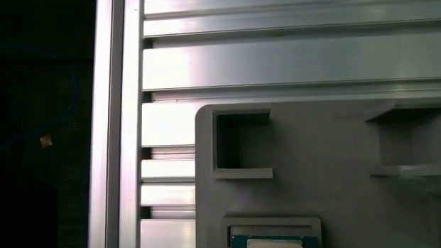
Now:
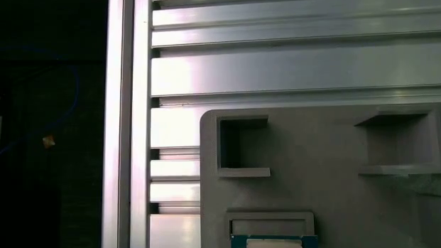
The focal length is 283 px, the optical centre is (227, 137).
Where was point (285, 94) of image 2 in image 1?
[288, 87]
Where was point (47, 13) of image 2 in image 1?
[45, 11]
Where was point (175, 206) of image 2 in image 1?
[168, 210]
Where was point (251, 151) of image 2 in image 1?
[251, 150]
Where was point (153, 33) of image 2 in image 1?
[145, 22]
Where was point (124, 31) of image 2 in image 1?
[114, 20]
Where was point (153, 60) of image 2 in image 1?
[144, 51]
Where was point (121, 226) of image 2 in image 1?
[109, 232]
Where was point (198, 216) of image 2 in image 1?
[193, 221]
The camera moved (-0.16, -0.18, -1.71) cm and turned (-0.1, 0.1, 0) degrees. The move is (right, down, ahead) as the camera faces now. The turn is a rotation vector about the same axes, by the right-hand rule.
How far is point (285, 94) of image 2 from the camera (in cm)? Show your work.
Match in image 1: (288, 87)
Lens distortion: small
Corrected for the turn = (288, 87) rotated by (0.1, -0.1, 0) degrees = (288, 87)
Shift in y = 87 − 94 = -7 px, too small to triangulate
Estimated depth ≈ 19.9 cm
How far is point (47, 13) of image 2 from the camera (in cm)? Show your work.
Match in image 1: (45, 11)
Lens distortion: small
Corrected for the turn = (45, 11) rotated by (0.1, -0.1, 0) degrees = (44, 10)
Shift in x = 44 − 47 = -3 px, too small to triangulate
Estimated depth ≈ 120.7 cm
